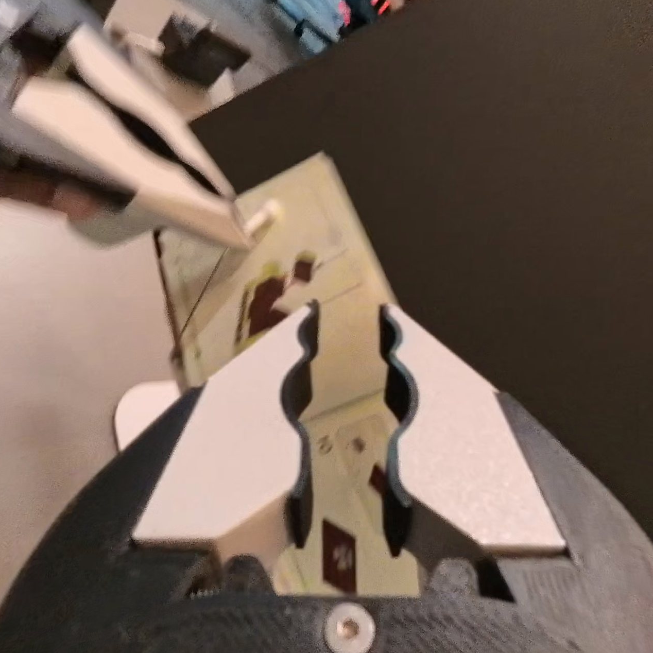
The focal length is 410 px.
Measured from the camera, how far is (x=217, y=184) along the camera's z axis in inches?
8.03

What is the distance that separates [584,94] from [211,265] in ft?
0.674

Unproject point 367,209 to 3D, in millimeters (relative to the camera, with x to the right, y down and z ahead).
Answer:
(22, -61, 219)

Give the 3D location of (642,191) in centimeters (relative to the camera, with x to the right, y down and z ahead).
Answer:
(14.4, -6.1, 18.2)

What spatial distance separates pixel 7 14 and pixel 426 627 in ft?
0.672

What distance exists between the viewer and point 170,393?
0.357 metres

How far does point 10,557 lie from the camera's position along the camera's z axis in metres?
0.246

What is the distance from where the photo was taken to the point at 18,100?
140 millimetres

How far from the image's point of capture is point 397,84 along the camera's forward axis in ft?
0.737

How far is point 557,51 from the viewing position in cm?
20.3

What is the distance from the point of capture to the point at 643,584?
5.4cm

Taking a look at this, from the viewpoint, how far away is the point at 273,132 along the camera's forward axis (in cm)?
24.0

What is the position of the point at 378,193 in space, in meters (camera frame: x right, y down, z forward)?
(0.028, -0.069, 0.219)

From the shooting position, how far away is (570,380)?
0.589 ft
